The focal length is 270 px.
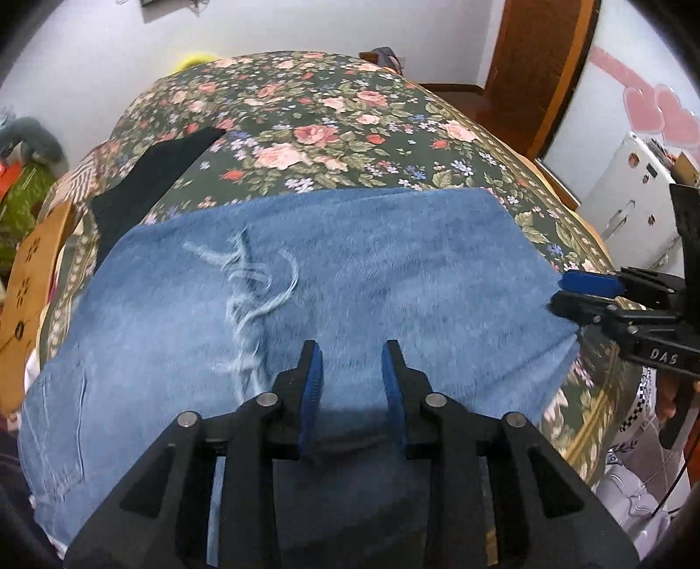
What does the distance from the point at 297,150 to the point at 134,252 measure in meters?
0.200

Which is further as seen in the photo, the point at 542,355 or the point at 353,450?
the point at 542,355

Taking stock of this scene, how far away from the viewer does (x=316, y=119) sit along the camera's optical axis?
346mm

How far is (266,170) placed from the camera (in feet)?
0.794

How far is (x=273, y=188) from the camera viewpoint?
0.752ft

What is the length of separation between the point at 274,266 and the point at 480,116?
6.701ft

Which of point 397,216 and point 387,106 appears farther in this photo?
point 387,106

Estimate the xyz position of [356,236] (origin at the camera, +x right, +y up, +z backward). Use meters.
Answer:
(0.004, 0.029, -0.167)

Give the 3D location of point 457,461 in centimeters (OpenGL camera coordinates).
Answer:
(2.6, -4.4, -5.2)

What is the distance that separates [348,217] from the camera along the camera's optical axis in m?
0.176

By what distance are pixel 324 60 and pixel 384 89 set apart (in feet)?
0.713

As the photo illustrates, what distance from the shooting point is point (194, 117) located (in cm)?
40.1

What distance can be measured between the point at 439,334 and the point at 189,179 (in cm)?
26.0

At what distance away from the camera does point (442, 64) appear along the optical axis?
4.756 ft

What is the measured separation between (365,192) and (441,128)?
0.241 meters

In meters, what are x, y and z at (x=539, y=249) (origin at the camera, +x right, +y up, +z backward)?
(0.200, 0.035, -0.232)

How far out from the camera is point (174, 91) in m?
0.400

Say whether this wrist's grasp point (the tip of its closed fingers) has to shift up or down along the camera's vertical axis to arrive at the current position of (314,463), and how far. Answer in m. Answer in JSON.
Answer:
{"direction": "down", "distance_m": 0.040}

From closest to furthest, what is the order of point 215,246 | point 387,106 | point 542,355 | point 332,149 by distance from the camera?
point 542,355 → point 215,246 → point 332,149 → point 387,106

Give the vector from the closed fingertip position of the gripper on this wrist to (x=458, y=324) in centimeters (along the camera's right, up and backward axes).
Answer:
(5.8, 1.2, -0.4)

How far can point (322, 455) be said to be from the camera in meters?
0.094

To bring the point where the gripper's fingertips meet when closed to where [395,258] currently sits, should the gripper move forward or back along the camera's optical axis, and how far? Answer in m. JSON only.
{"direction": "forward", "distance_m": 0.028}

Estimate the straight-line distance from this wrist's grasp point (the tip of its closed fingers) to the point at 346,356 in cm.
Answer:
0.8

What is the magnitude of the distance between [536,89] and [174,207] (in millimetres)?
2181

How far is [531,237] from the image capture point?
24.2 cm

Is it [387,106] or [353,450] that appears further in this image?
[387,106]

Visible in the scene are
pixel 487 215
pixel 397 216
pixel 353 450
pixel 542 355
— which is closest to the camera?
pixel 353 450
